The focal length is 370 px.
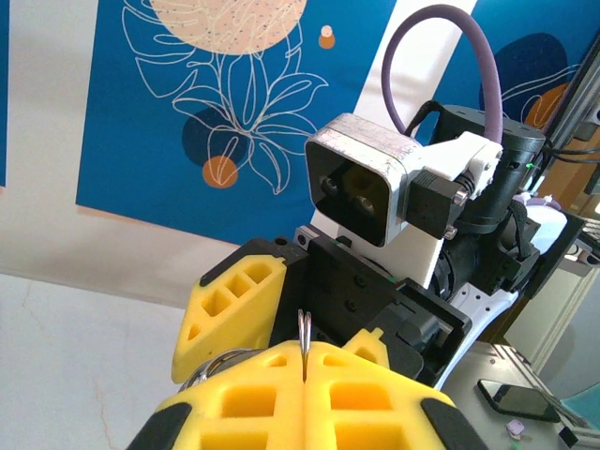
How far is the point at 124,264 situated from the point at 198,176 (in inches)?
9.30

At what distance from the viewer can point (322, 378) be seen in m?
0.07

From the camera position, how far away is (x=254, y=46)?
573 mm

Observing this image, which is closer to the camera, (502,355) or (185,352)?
(185,352)

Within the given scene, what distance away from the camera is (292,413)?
62 millimetres

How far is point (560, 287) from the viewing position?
171.7cm

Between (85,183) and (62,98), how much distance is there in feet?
0.46

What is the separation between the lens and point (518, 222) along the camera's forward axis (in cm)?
26.1

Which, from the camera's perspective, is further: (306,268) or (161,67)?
(161,67)

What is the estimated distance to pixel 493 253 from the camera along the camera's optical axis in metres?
0.26

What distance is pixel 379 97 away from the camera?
2.066 ft

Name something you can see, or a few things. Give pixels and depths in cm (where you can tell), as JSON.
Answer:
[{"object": "phone", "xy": [512, 399], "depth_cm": 76.8}, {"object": "thin split ring", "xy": [304, 329]}]

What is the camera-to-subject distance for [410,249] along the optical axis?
0.543ft

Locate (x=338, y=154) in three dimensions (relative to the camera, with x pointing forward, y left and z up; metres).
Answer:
(0.136, -0.014, 0.026)

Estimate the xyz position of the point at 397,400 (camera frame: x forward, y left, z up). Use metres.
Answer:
(0.065, -0.017, -0.031)

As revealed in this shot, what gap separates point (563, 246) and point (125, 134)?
0.65m

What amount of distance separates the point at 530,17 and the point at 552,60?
0.294ft

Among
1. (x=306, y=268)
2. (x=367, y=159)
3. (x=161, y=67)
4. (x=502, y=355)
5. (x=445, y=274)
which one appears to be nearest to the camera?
(x=367, y=159)
